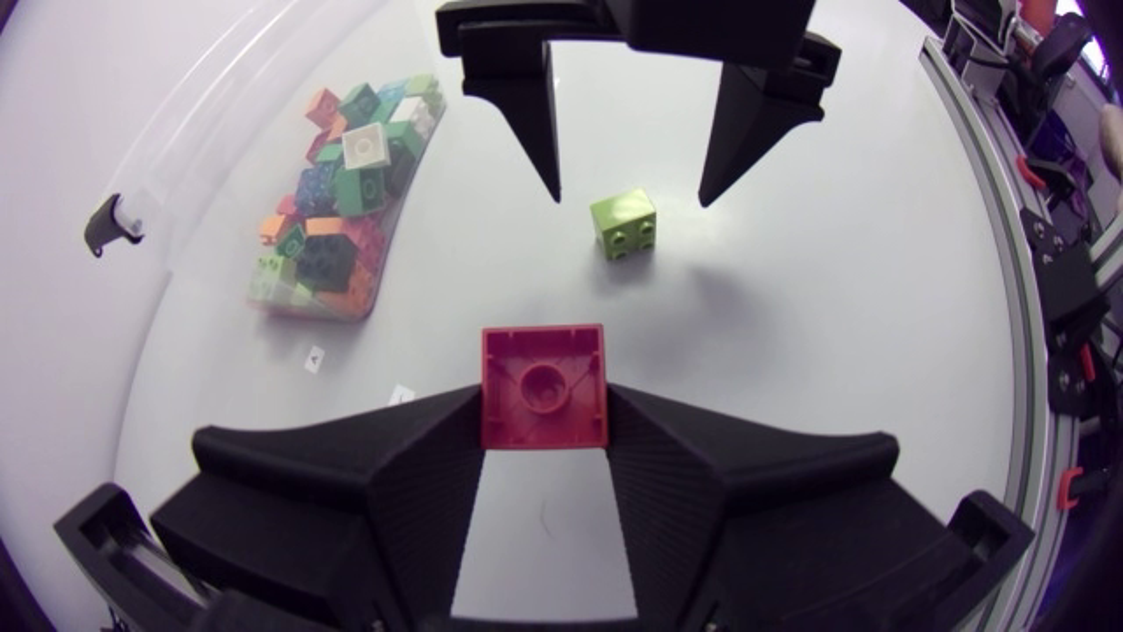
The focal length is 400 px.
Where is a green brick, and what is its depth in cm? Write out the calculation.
Position in the image: (627, 225)
Edges: (595, 234), (655, 214)
Apparent size = √((655 − 595)² + (234 − 214)²) = 63 px
True size ≈ 3.4 cm
Depth = focal length × true size / apparent size = 400 × 3.4 / 63 = 21.6 cm
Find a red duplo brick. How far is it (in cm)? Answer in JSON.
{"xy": [546, 385], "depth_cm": 10.3}
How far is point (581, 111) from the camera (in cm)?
29.5
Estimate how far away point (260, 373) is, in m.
0.253
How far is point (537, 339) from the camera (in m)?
0.105
